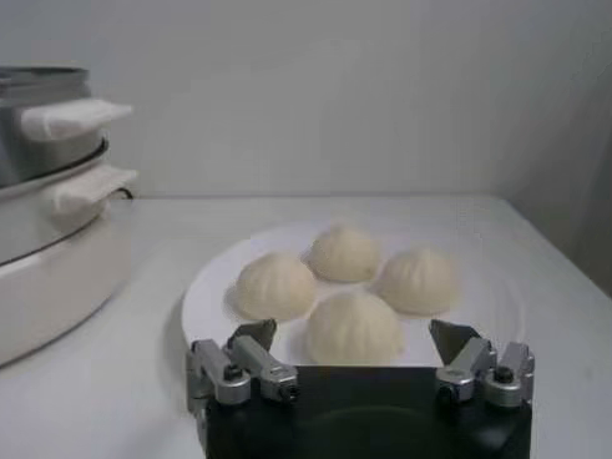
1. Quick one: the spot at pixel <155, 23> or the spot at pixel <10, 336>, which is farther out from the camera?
Depth comparison of the spot at pixel <10, 336> and the spot at pixel <155, 23>: the farther is the spot at pixel <155, 23>.
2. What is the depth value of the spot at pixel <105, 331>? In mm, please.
The spot at pixel <105, 331> is at a depth of 409 millimeters.
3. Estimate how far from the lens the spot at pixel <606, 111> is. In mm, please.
The camera sees the spot at pixel <606, 111> at a depth of 575 millimeters.
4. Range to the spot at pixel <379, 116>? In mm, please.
The scene depth at the spot at pixel <379, 116> is 606 millimeters.
